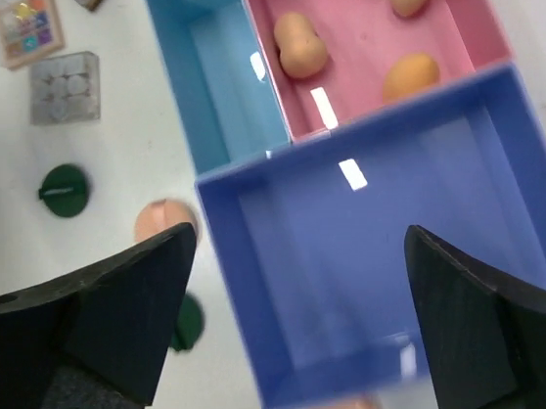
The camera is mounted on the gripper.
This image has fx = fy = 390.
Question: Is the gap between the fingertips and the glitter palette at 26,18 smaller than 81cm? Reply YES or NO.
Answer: YES

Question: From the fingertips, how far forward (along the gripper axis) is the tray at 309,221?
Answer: 10.2cm

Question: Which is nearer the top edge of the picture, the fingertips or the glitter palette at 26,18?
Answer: the glitter palette at 26,18

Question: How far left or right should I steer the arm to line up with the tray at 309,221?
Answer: right: 0.2cm

